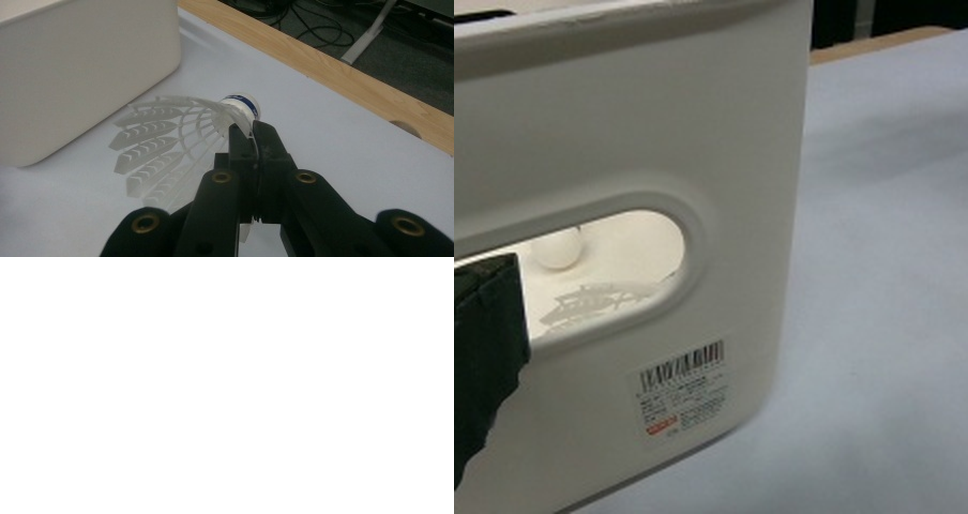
depth check: point (98, 121) vs point (314, 101), which is farther
point (314, 101)
Depth to point (405, 52), please.
approx. 140.3 cm
Any idea how far point (163, 41) is from point (405, 52)?
approx. 165.7 cm
